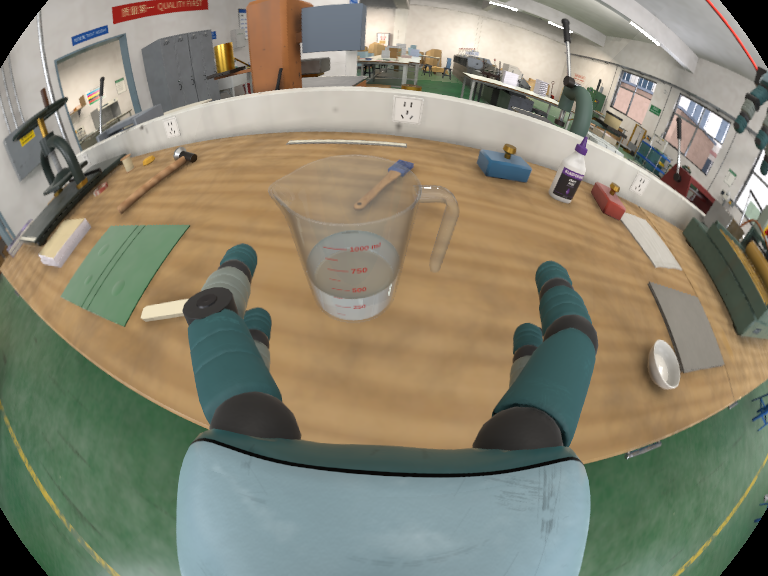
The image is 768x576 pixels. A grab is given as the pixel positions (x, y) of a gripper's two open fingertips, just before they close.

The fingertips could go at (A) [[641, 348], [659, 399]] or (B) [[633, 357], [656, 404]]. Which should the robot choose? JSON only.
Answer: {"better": "A", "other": "slips"}

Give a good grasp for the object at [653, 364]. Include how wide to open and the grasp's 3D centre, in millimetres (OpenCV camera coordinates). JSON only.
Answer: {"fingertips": [[640, 352], [661, 399]], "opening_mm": 86, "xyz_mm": [409, 134, 244]}

